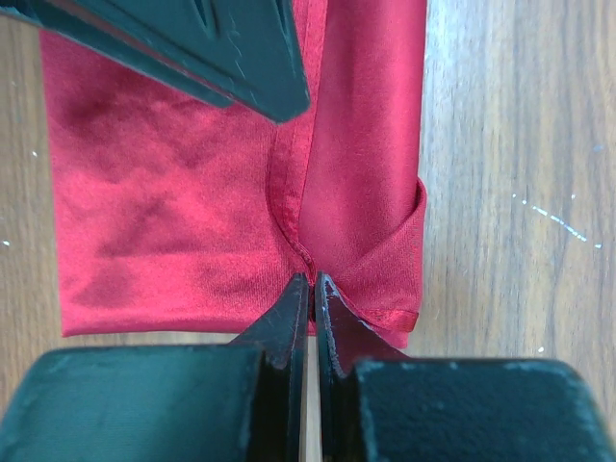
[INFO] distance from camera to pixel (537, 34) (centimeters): 15.9
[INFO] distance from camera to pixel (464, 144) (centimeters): 16.6
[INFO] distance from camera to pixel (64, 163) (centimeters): 17.6
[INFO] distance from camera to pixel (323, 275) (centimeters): 14.4
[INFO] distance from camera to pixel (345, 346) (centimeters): 8.0
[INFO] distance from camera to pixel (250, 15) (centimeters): 9.8
